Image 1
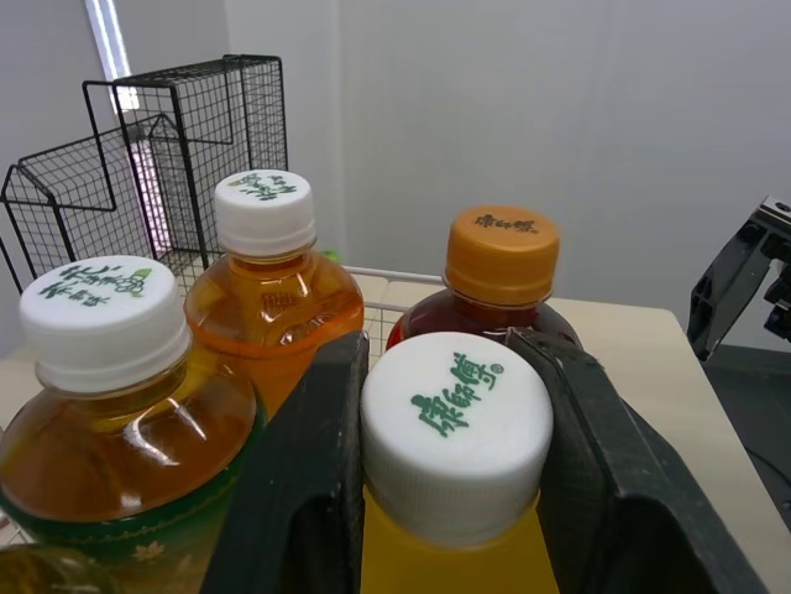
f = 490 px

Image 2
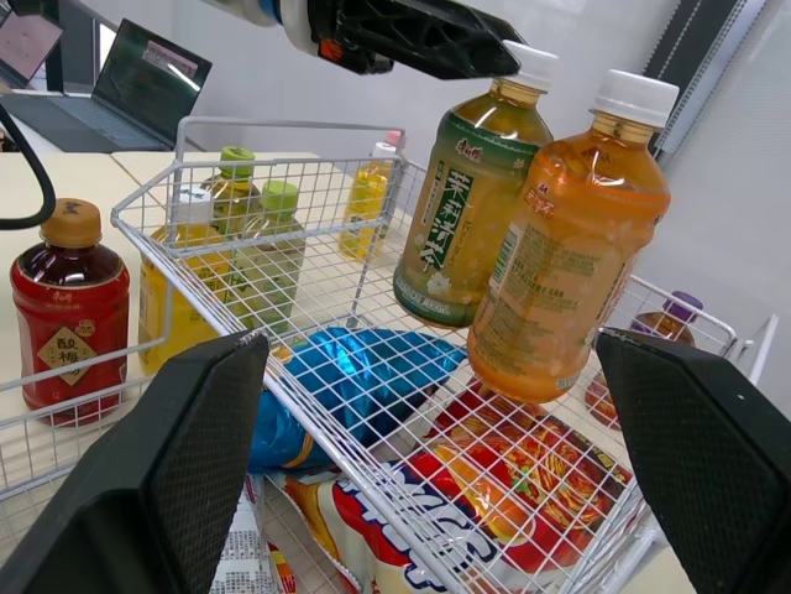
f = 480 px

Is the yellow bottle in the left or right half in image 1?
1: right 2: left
2

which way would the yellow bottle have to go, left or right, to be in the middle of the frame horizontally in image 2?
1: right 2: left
2

